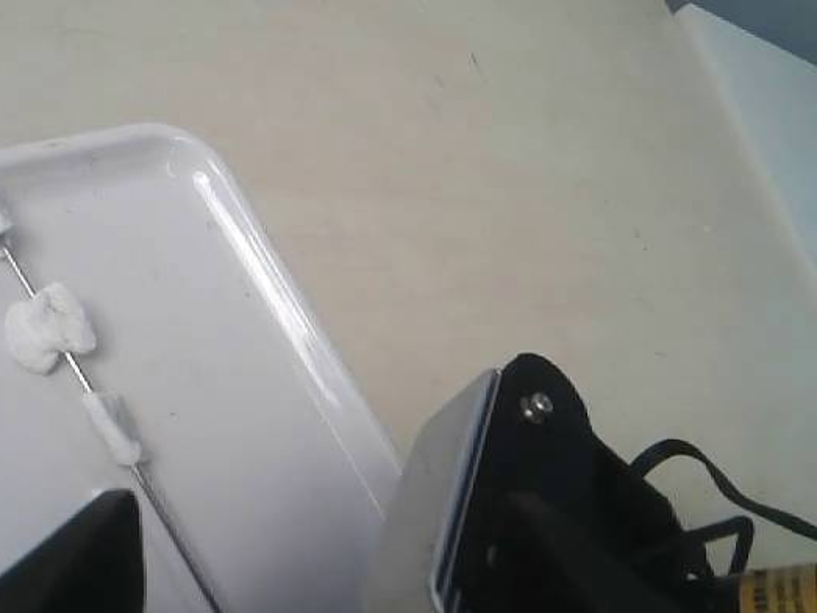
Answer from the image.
From this vantage point, how far off is the metal skewer at pixel [2, 246]? Reply in plain English. It's 26.2cm away.
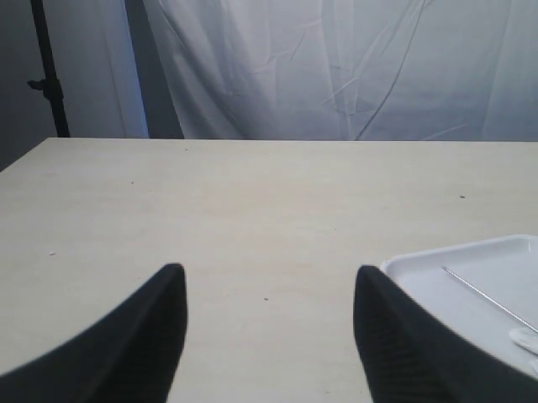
From this vantage point, how far off is the metal skewer at pixel [522, 321]? Reply in plain English. It's 34.1cm away.
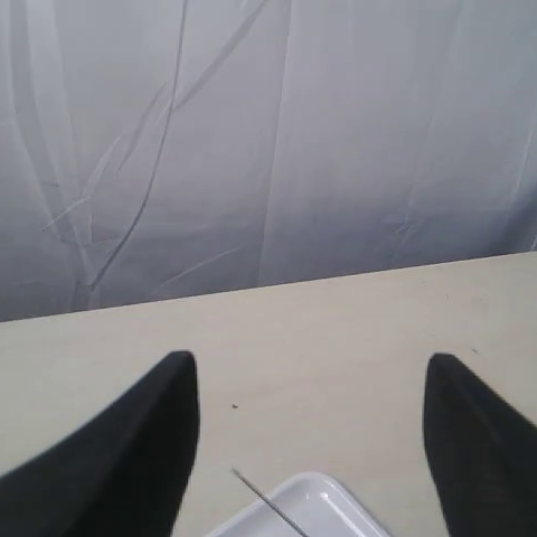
From this vantage point, how far off is the metal skewer at pixel [269, 502]? Reply in plain English. It's 44.9cm away.
